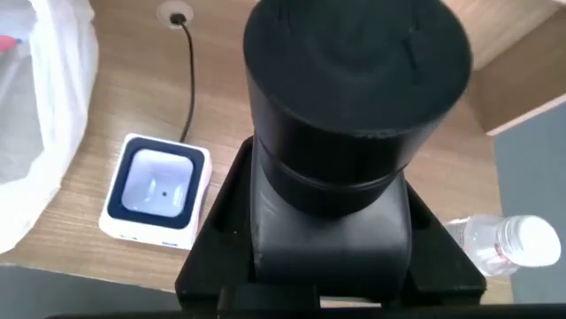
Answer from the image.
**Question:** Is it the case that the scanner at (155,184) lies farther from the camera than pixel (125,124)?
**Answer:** no

